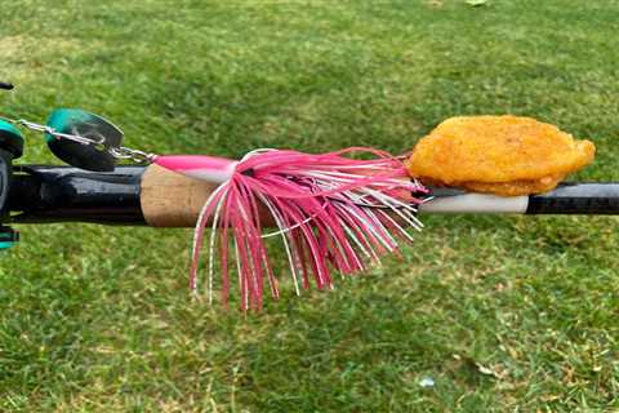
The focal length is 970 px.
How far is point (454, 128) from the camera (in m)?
0.405
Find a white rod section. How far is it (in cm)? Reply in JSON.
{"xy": [476, 204], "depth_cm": 40.3}
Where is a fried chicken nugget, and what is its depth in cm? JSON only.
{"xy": [498, 155], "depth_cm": 39.7}
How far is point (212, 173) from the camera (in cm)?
39.3
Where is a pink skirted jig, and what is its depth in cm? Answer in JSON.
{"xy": [301, 214], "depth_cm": 40.1}
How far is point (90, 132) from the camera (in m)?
0.396
